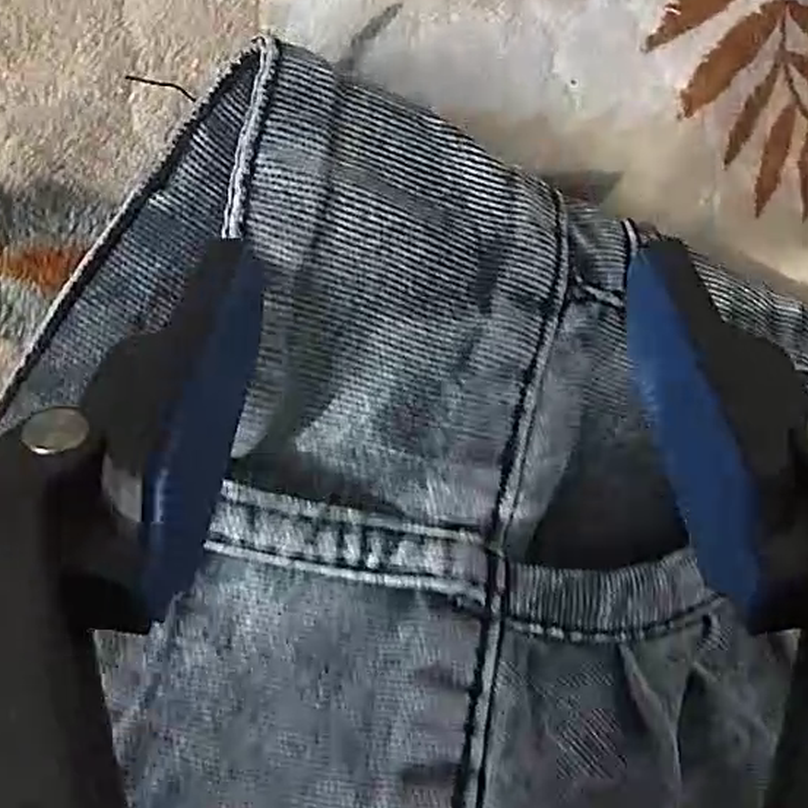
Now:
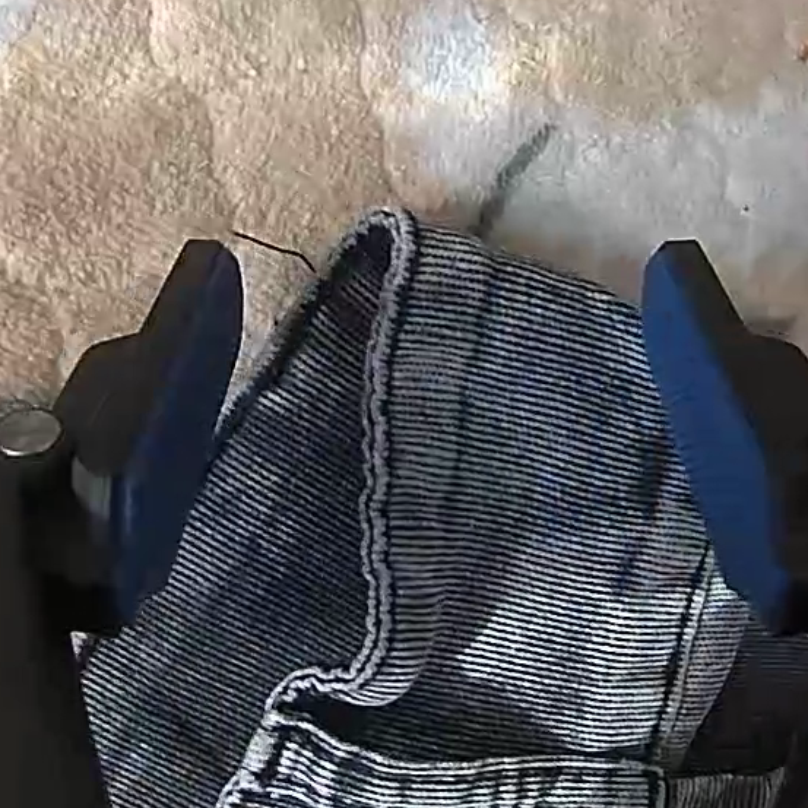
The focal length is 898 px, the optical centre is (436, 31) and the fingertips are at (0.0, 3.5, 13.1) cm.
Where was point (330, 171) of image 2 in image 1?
[215, 27]
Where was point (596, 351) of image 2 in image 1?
[437, 166]
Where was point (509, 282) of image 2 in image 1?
[355, 101]
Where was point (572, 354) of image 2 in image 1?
[416, 165]
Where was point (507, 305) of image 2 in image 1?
[353, 126]
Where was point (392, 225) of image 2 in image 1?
[260, 62]
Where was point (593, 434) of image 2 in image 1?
[437, 238]
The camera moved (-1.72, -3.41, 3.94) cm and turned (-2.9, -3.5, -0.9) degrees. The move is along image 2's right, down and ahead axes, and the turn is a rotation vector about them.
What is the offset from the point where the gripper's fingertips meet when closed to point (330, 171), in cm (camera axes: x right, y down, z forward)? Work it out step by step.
Same point in image 1: (215, 27)
Lens distortion: small
Without the rotation = (215, 27) rotated by (2.9, 3.5, 0.9) degrees = (273, -21)
Shift in y = -21 - 171 = -192 px
Pixels from centre = -21 - 31 = -52 px
Depth = (focal length · move down - pixels from centre · move ahead) / shift = (898 · (-3.41) - (-52) · 3.94) / (-192) = (-3062.18 - (-204.88)) / (-192) = -2857.3 / (-192) = 14.9 cm
Right of the camera = (x - centre x) · depth / focal length = (330 - 436) · 14.9 / 898 = -1.8 cm
Down from the camera = (y - centre y) · depth / focal length = (171 - 31) · 14.9 / 898 = 2.3 cm
From the fingertips = (right, down, depth) - fingertips = (-1.8, 2.3, 14.9) - (0.0, 3.5, 13.1) = (-1.8, -1.2, 1.8) cm
Is that point where the fingertips would close? no
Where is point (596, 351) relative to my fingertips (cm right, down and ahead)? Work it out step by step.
Same point in image 1: (437, 166)
Lens distortion: noticeable, but triangulation still works here
Without the rotation = (437, 166) rotated by (2.9, 3.5, 0.9) degrees = (490, 120)
Shift in y = 120 - 351 = -231 px
Pixels from centre = 120 - 31 = 89 px
Depth = (focal length · move down - pixels from centre · move ahead) / shift = (898 · (-3.41) - 89 · 3.94) / (-231) = (-3062.18 - 350.66) / (-231) = -3412.84 / (-231) = 14.8 cm
Right of the camera ≈ 2.8 cm
Down from the camera ≈ 5.6 cm
From the fingertips = (right, down, depth) - fingertips = (2.8, 5.6, 14.8) - (0.0, 3.5, 13.1) = (2.8, 2.1, 1.7) cm
Is that point where the fingertips would close? no
